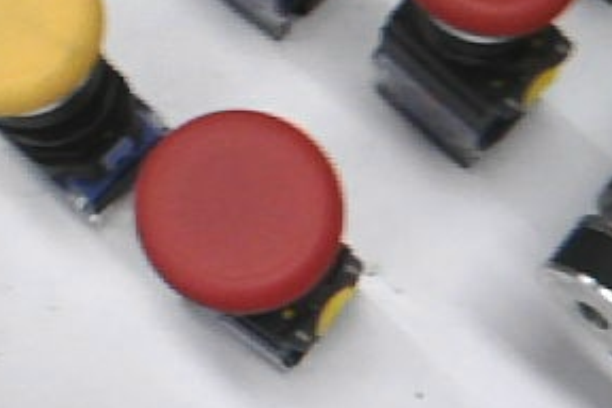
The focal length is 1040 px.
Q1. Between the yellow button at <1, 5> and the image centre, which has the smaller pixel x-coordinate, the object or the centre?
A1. the object

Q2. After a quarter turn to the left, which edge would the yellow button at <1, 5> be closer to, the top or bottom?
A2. bottom

